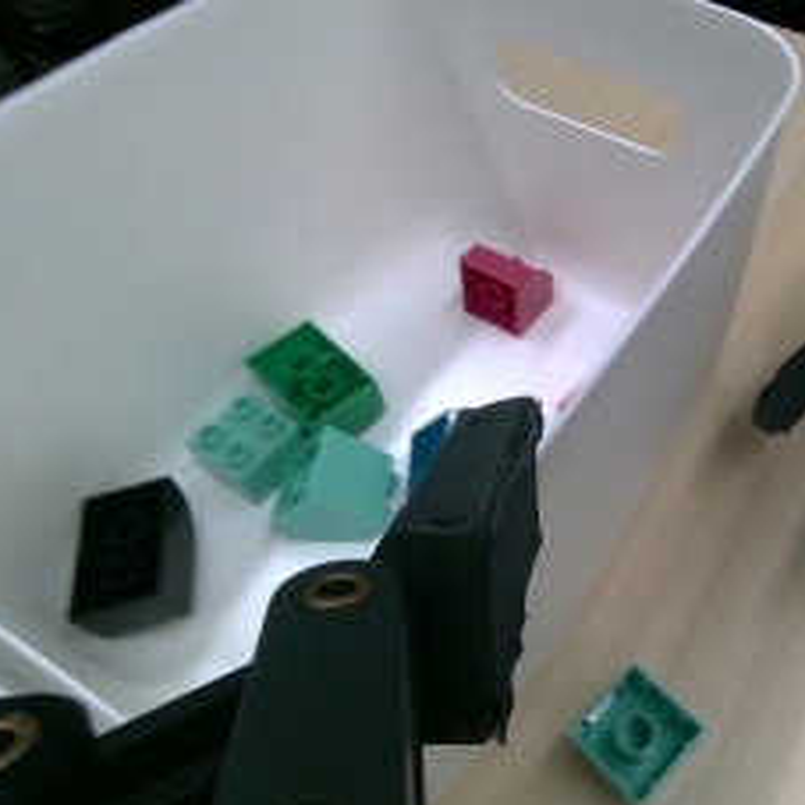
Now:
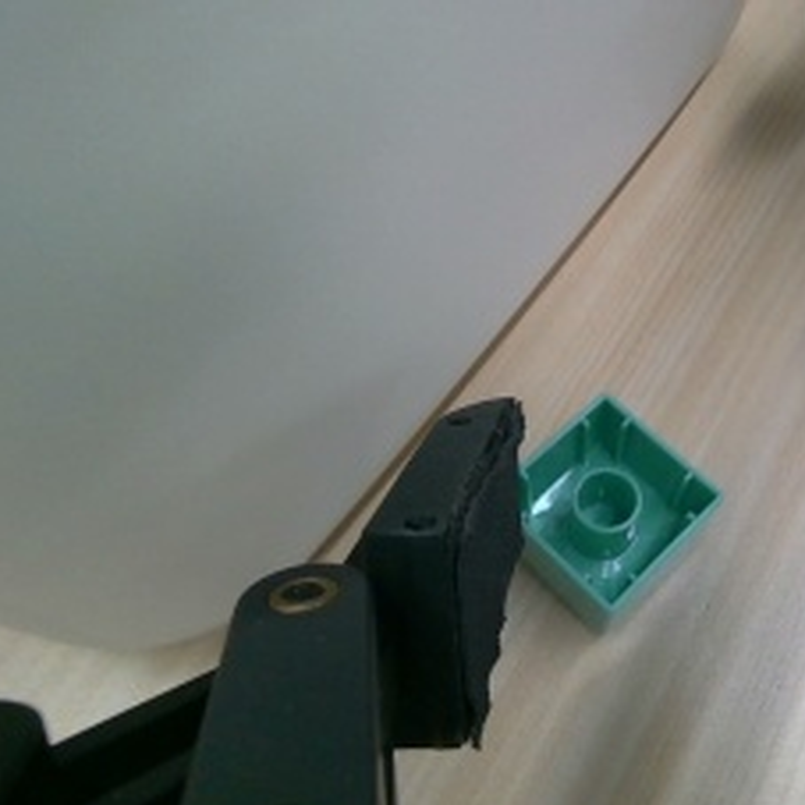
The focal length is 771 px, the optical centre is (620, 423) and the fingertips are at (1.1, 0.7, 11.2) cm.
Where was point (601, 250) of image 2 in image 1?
[627, 539]
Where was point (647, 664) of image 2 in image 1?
out of view
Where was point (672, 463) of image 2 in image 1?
[674, 707]
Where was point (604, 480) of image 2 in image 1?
[634, 720]
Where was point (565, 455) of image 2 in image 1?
[609, 704]
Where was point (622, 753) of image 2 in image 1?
out of view
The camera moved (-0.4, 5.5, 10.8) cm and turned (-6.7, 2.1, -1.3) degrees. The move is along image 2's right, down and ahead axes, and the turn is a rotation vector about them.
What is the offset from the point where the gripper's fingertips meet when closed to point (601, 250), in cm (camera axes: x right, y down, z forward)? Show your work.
In image 1: (627, 539)
Lens distortion: small
Without the rotation = (627, 539) rotated by (6.7, -2.1, 1.3) degrees = (597, 448)
Parallax in y = 448 − 250 = 198 px
Pixels from centre = 448 − 423 = 25 px
Depth = (focal length × move down − pixels from centre × move ahead) / parallax = (771 × 5.5 − 25 × 10.8) / 198 = (4240.5 − 270) / 198 = 3970.5 / 198 = 20.1 cm
Right of the camera = (x − centre x) × depth / focal length = (601 − 620) × 20.1 / 771 = -0.5 cm
Down from the camera = (y − centre y) × depth / focal length = (250 − 423) × 20.1 / 771 = -4.5 cm
Offset = (right, down, depth) − fingertips = (-0.5, -4.5, 20.1) − (1.1, 0.7, 11.2) = (-1.6, -5.2, 8.9) cm
Between the fingers? no
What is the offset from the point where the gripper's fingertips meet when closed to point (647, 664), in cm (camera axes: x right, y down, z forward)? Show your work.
In image 1: out of view, so can't triangulate
Depth by eye ≈ 15.0 cm
Right of the camera = (x − centre x) × depth / focal length = (647 − 620) × 15.0 / 771 = 0.5 cm
Down from the camera = (y − centre y) × depth / focal length = (664 − 423) × 15.0 / 771 = 4.7 cm
Offset = (right, down, depth) − fingertips = (0.5, 4.7, 15.0) − (1.1, 0.7, 11.2) = (-0.6, 4.0, 3.8) cm
Between the fingers? no
